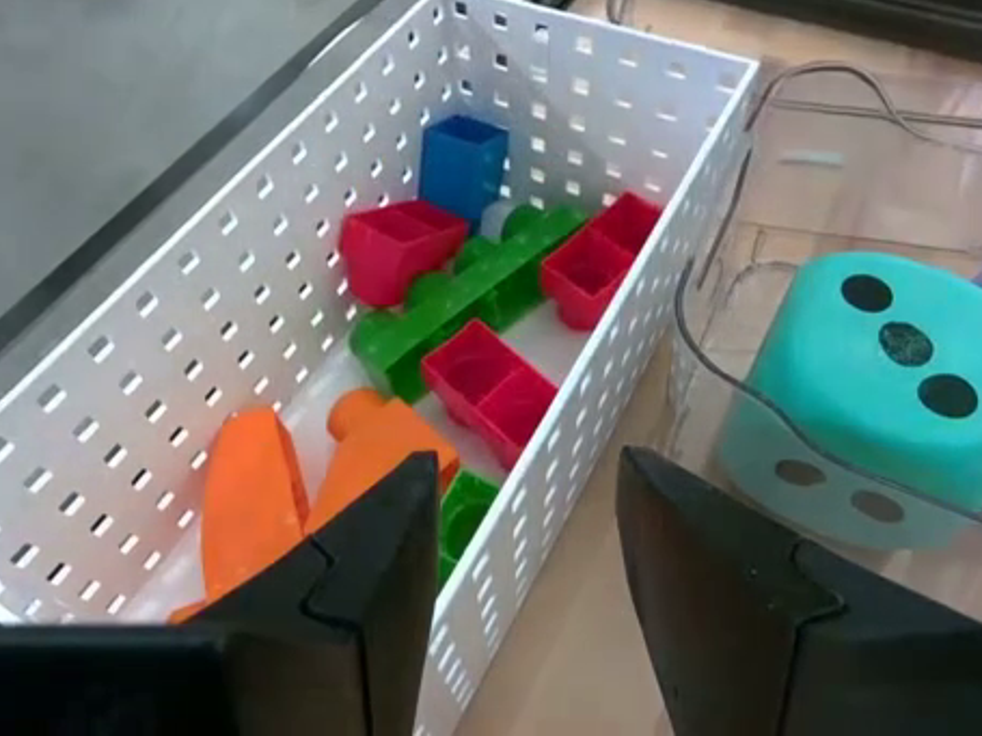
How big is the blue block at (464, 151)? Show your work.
True span ~ 4.8 cm
Edge pixels: (454, 211), (470, 117)
Span in pixels = sqrt((470 - 454)**2 + (211 - 117)**2) = 95 px
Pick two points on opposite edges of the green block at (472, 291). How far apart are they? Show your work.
True span ~ 3.6 cm
Edge pixels: (454, 268), (502, 329)
Span in pixels = sqrt((502 - 454)**2 + (329 - 268)**2) = 78 px
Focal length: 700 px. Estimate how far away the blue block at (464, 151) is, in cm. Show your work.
Distance from the camera = focal length * true span / span in pixels = 700 * 4.8 / 95 = 35.4 cm
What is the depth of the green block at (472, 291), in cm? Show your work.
Distance from the camera = focal length * true span / span in pixels = 700 * 3.6 / 78 = 32.3 cm
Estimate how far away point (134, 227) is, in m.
1.615
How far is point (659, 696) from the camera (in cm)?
25.2
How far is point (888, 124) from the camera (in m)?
0.413
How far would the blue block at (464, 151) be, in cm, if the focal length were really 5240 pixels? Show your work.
Distance from the camera = focal length * true span / span in pixels = 5240 * 4.8 / 95 = 264.8 cm
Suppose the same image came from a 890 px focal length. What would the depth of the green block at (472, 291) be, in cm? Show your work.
Distance from the camera = focal length * true span / span in pixels = 890 * 3.6 / 78 = 41.1 cm
